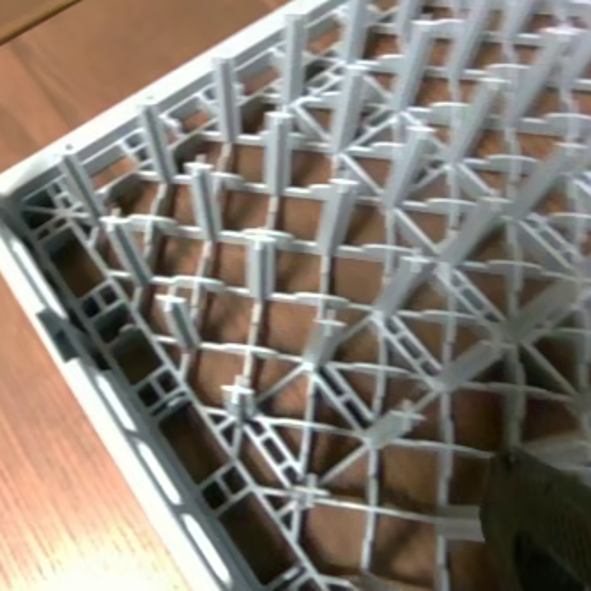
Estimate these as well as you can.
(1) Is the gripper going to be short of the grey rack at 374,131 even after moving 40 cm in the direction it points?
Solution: Nope.
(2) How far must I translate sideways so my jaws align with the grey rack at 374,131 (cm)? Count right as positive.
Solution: +11.0
